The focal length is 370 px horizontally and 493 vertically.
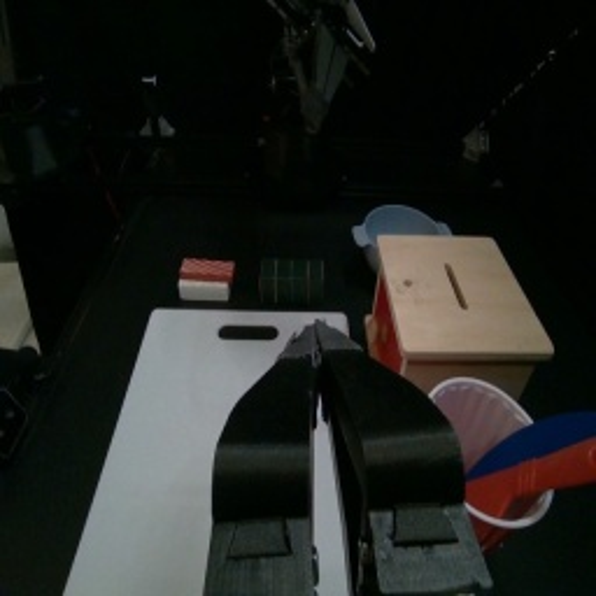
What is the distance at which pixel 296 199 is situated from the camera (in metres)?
0.680

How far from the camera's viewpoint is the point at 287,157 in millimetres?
675

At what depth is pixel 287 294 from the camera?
0.506 m

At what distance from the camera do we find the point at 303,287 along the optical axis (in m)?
0.502

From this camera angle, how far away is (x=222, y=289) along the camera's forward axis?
517 mm

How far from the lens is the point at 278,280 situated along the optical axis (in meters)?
0.503
